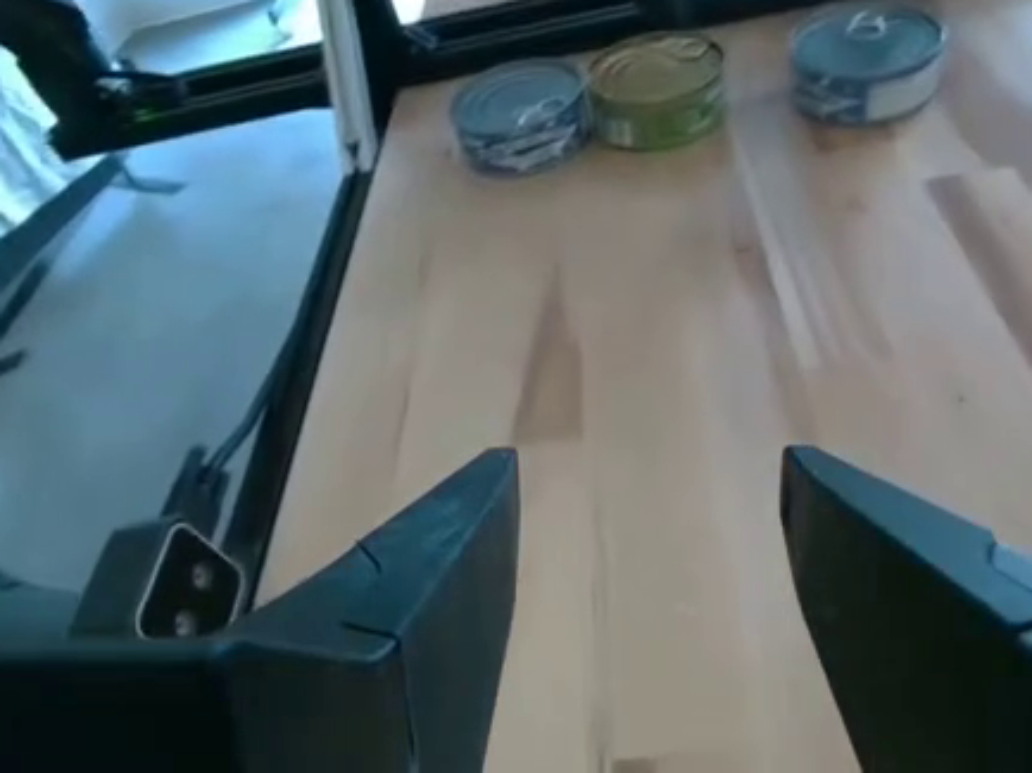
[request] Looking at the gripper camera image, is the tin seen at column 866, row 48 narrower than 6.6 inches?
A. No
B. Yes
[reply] B.
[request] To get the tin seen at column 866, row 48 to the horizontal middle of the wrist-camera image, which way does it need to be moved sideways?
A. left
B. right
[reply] A.
